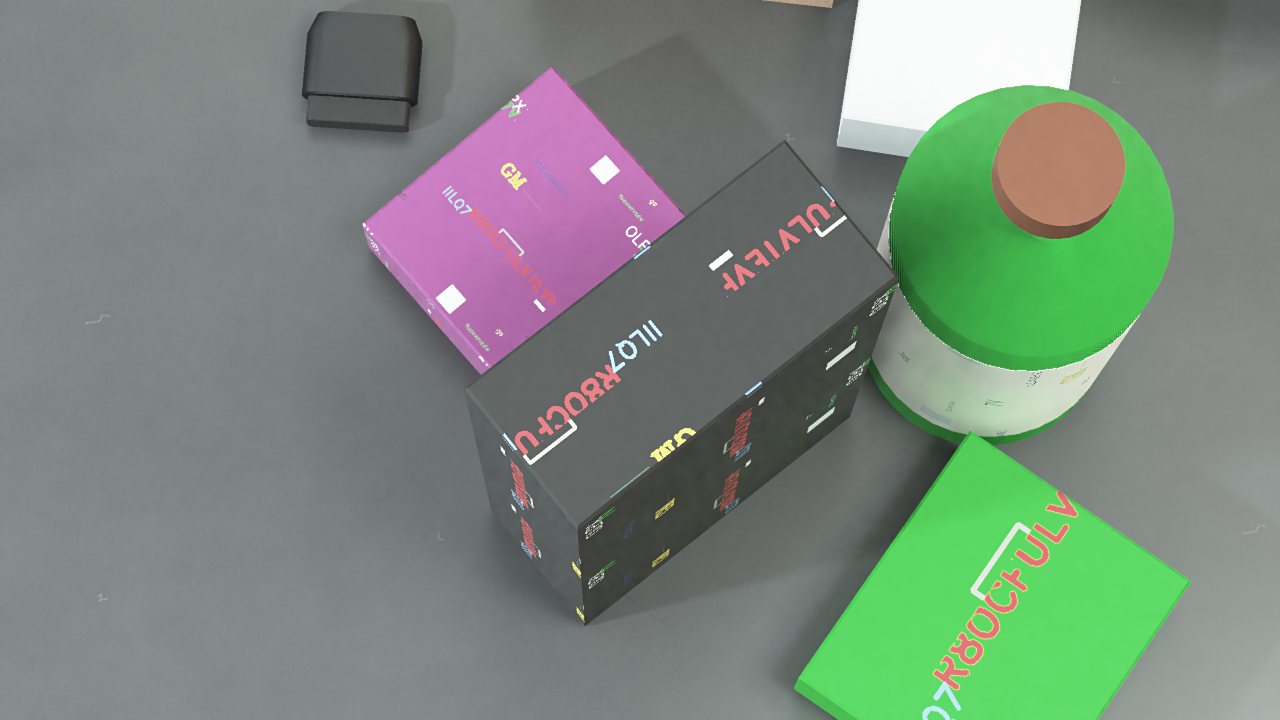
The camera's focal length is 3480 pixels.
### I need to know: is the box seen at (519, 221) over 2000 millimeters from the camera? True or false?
False.

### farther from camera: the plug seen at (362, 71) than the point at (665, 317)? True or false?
True.

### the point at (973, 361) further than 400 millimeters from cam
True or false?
True.

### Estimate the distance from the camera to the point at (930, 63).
972 millimeters.

